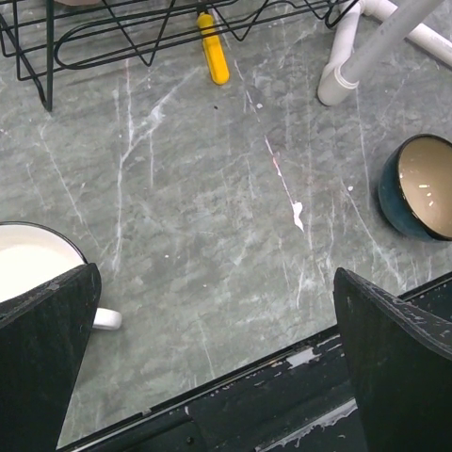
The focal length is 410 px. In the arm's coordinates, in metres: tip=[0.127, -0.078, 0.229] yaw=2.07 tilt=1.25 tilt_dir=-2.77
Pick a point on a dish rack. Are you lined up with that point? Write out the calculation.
Dish rack: at (118, 21)
Spot straight below the gripper: (125, 329)
Offset right in the picture ≈ -0.041 m
Offset up in the picture ≈ 0.314 m
Picture right, in the arm's axes = (cos(yaw), sin(yaw)) = (cos(2.07), sin(2.07)) = (-0.479, 0.878)
Picture up, in the arm's axes = (-sin(yaw), cos(yaw)) = (-0.878, -0.479)
Move = offset right * picture right + offset up * picture up = -0.041 * (-0.479, 0.878) + 0.314 * (-0.878, -0.479) = (-0.256, -0.186) m
Target = tip + move = (0.127, -0.078) + (-0.256, -0.186) = (-0.129, -0.264) m
Distance to move = sqrt((-0.256)^2 + (-0.186)^2) = 0.316 m
Lined up (within 0.02 m)? 0.316 >= 0.02, so no
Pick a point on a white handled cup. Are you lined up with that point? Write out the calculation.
White handled cup: at (8, 256)
Spot straight below the gripper: (125, 329)
Offset right in the picture ≈ -0.095 m
Offset up in the picture ≈ 0.045 m
Picture right, in the arm's axes = (cos(yaw), sin(yaw)) = (cos(2.07), sin(2.07)) = (-0.479, 0.878)
Picture up, in the arm's axes = (-sin(yaw), cos(yaw)) = (-0.878, -0.479)
Move = offset right * picture right + offset up * picture up = -0.095 * (-0.479, 0.878) + 0.045 * (-0.878, -0.479) = (0.006, -0.105) m
Target = tip + move = (0.127, -0.078) + (0.006, -0.105) = (0.133, -0.183) m
Distance to move = sqrt(0.006^2 + (-0.105)^2) = 0.105 m
Lined up (within 0.02 m)? 0.105 >= 0.02, so no
